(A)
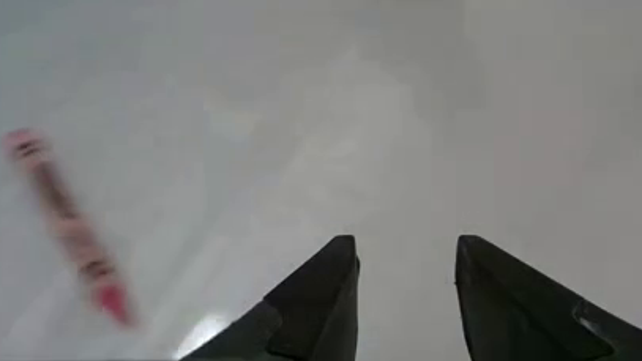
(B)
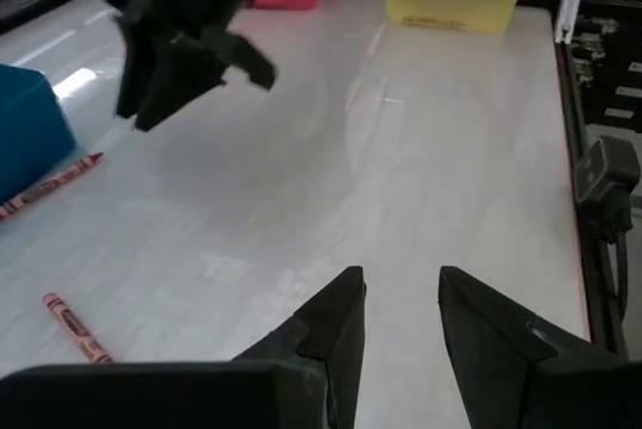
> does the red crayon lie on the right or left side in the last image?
left
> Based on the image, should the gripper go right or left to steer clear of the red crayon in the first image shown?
right
